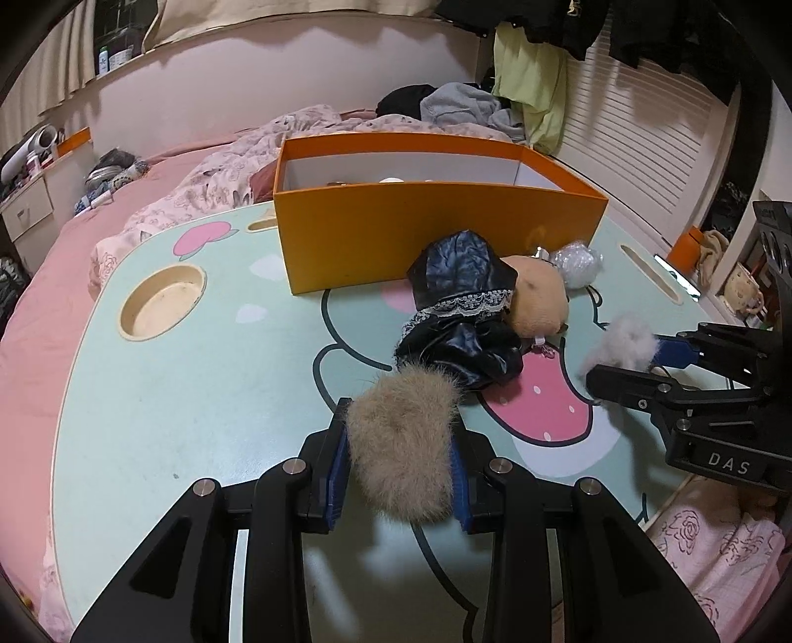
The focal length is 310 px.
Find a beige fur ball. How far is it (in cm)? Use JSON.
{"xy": [400, 423], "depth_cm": 9.1}
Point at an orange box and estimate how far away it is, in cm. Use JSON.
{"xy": [361, 231], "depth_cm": 15.4}
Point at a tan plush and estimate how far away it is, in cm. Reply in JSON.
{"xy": [540, 306], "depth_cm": 14.5}
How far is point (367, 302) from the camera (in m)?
0.175
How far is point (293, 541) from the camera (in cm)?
4.9
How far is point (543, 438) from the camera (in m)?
0.123
